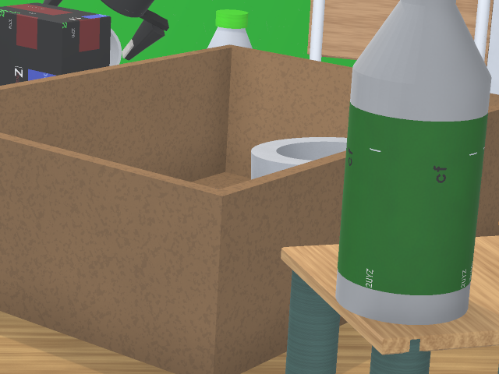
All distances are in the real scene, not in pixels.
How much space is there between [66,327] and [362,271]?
30.6 cm

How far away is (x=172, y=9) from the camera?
4.726m

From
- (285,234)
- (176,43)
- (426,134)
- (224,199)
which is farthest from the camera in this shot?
(176,43)

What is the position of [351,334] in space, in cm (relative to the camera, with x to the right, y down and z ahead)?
(6.8, 9.9, 96.1)

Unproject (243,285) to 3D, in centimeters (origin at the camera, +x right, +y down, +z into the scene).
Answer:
(-0.4, 6.0, 87.0)

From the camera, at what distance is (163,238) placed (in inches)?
34.12

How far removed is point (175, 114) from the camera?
1.254 metres

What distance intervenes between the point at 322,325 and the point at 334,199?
173mm

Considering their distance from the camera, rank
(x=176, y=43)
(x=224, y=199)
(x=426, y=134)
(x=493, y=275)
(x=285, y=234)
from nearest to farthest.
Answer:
(x=426, y=134)
(x=493, y=275)
(x=224, y=199)
(x=285, y=234)
(x=176, y=43)

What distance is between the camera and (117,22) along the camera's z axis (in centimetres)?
463.0

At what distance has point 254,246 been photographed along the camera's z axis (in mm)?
871

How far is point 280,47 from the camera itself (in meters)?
4.991

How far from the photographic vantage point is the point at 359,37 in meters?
3.355

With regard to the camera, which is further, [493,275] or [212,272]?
[212,272]

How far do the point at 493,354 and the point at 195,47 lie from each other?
3.927 metres

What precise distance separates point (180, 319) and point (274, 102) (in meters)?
0.446

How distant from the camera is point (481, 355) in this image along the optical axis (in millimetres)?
938

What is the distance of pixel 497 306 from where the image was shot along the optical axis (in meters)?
0.713

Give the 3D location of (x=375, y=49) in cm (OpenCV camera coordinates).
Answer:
(5.9, -6.4, 66.9)

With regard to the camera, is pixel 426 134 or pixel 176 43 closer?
pixel 426 134

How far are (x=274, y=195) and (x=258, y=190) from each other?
0.74 inches

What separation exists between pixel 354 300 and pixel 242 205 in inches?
6.86
